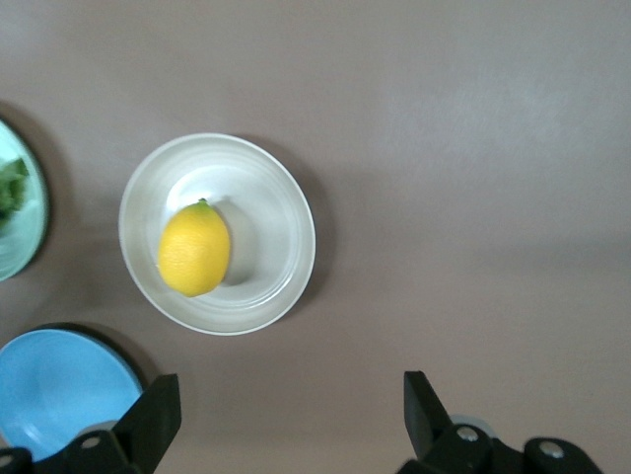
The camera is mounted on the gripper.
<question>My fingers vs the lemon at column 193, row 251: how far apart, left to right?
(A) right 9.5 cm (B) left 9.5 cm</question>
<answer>B</answer>
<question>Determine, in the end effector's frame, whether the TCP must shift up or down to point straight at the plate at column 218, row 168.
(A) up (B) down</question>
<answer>A</answer>
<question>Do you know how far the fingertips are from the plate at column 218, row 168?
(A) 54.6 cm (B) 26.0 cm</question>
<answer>B</answer>
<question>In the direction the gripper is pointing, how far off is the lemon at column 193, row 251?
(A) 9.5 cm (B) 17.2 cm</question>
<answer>B</answer>
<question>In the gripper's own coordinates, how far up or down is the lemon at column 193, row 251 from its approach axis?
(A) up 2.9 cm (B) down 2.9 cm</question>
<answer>A</answer>
